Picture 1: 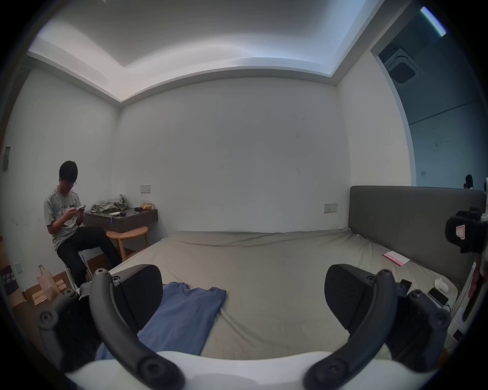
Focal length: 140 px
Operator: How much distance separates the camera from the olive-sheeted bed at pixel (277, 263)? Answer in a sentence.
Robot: Its depth is about 84.9 cm.
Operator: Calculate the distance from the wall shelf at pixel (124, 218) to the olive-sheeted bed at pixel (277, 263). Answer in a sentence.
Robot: It comes to 133.7 cm.
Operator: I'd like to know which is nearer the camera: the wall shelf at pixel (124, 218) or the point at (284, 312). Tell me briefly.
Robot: Going with the point at (284, 312).
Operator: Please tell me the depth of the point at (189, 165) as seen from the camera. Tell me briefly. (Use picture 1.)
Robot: Depth: 148.5 cm.
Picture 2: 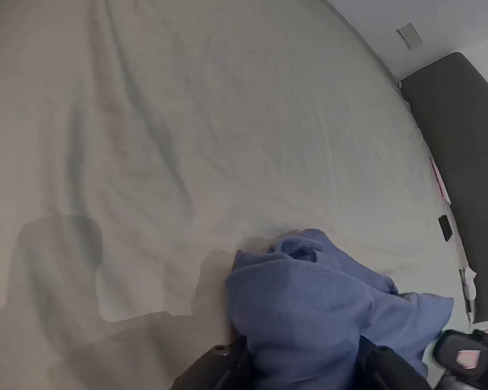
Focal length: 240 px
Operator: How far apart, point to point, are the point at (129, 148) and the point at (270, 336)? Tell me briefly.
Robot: Best guess: 12.0 cm.
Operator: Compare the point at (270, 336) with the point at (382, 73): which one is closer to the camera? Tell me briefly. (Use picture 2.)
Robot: The point at (270, 336), by the look of it.
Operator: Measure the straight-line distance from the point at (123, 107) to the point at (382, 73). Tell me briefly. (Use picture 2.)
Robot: Around 118.2 cm.
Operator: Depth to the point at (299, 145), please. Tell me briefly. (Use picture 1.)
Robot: 139.8 cm from the camera.
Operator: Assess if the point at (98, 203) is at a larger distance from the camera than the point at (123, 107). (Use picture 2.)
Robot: no
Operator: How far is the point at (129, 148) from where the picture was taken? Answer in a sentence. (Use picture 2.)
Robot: The depth is 12.7 cm.
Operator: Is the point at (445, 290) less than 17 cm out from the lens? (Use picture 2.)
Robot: no
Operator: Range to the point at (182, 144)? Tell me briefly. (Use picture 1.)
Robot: 147.7 cm or so.
